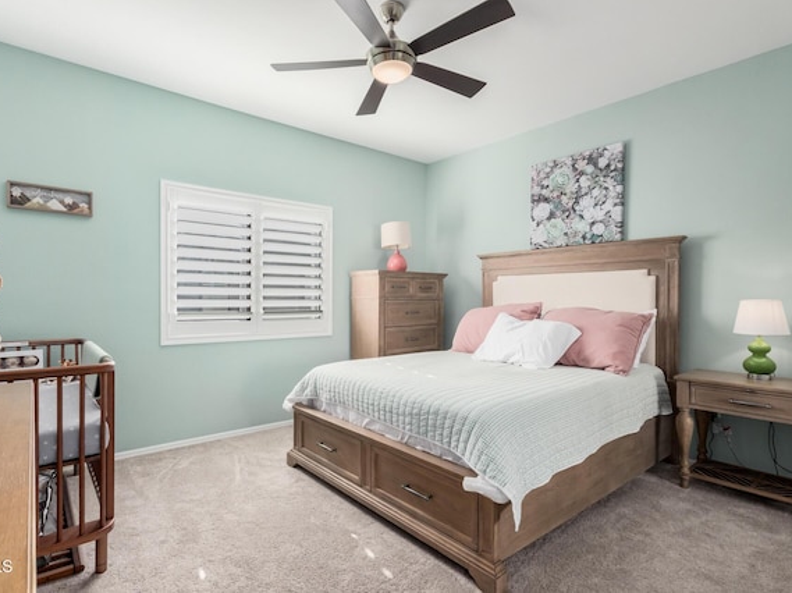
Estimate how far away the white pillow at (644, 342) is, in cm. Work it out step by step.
Edges: (644, 311), (639, 365)
Actual size: about 35.9 cm
Size in pixels = sqrt((644 - 639)^2 + (365 - 311)^2) = 54 px
Focal length: about 450 px
Depth = focal length * actual size / size in pixels = 450 * 35.9 / 54 = 299.2 cm
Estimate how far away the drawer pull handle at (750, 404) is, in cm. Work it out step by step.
Edges: (727, 401), (772, 407)
Actual size: about 24.9 cm
Size in pixels = sqrt((772 - 727)^2 + (407 - 401)^2) = 45 px
Depth = focal length * actual size / size in pixels = 450 * 24.9 / 45 = 249.0 cm
